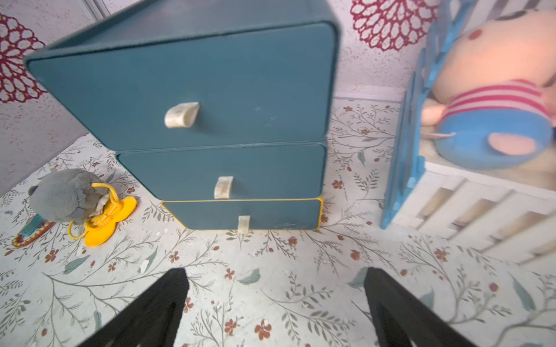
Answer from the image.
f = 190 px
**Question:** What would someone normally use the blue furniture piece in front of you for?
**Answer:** It is used for storing things in its drawers.

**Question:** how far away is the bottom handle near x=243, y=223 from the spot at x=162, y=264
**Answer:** roughly 13.2 cm

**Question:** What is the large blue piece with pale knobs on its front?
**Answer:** A set of drawers

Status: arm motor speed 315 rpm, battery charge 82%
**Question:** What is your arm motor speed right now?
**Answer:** 315 rpm

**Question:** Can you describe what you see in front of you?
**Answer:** A blue set of drawers with pale handles stands on a floral-patterned surface, with a grey and yellow item on the left, a plush toy in a white slatted frame on the right, and two dark gripper fingers at the bottom.

